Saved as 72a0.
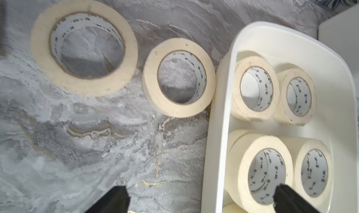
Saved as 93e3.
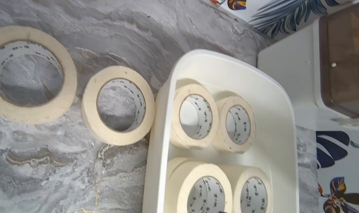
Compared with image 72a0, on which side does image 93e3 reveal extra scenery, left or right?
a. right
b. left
a
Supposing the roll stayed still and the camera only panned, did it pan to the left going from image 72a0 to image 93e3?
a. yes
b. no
b
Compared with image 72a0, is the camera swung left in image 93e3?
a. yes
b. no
b
